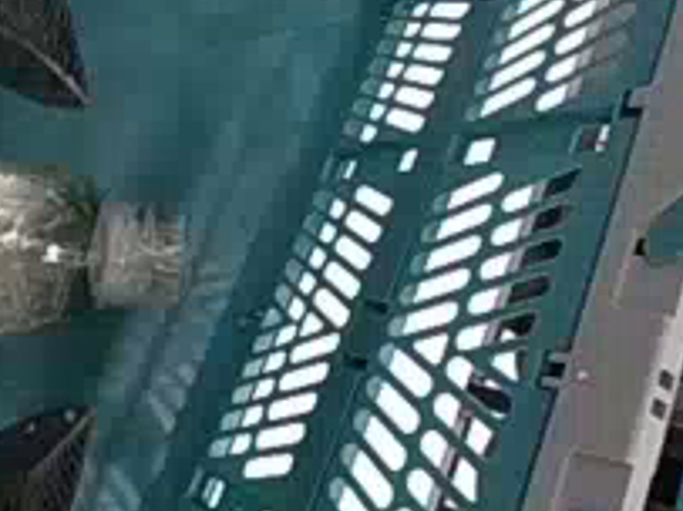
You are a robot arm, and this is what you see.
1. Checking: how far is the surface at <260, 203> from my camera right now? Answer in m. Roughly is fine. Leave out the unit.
0.39
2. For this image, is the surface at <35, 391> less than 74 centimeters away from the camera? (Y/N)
Y
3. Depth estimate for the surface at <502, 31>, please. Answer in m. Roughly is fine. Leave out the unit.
0.32
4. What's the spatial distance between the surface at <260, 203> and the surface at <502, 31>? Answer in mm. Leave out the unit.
151
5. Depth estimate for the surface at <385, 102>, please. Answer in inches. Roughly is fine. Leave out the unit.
15
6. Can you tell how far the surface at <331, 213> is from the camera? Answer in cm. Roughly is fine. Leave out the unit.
37
